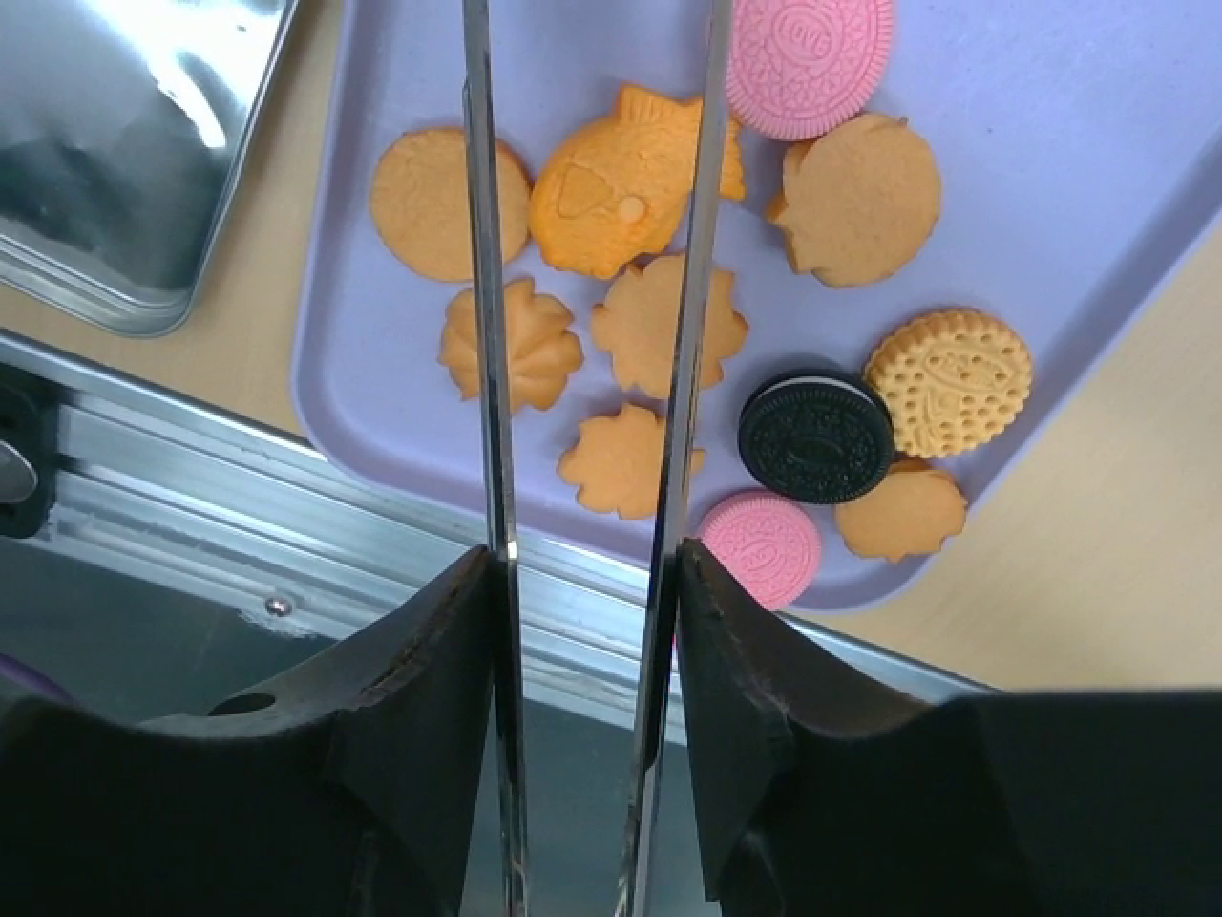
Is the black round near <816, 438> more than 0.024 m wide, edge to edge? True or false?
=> true
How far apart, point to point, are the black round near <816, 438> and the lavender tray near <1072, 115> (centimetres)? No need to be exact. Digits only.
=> 11
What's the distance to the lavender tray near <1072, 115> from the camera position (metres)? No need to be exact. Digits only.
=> 0.19
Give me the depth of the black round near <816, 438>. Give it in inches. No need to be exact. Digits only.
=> 9
